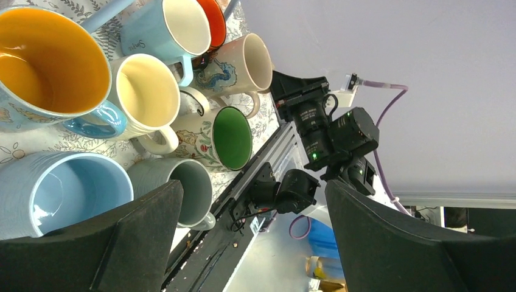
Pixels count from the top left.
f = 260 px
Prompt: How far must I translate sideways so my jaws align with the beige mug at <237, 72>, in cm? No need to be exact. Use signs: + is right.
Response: -3

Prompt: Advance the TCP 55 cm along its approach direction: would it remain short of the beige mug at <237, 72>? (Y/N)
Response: N

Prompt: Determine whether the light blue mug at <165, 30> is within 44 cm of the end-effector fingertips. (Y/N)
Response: Y

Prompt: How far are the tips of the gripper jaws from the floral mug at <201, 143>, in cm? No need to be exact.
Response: 24

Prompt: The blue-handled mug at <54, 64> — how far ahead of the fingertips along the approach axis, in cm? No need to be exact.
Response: 15

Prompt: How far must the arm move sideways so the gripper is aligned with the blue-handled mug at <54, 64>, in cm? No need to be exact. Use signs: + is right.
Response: -20

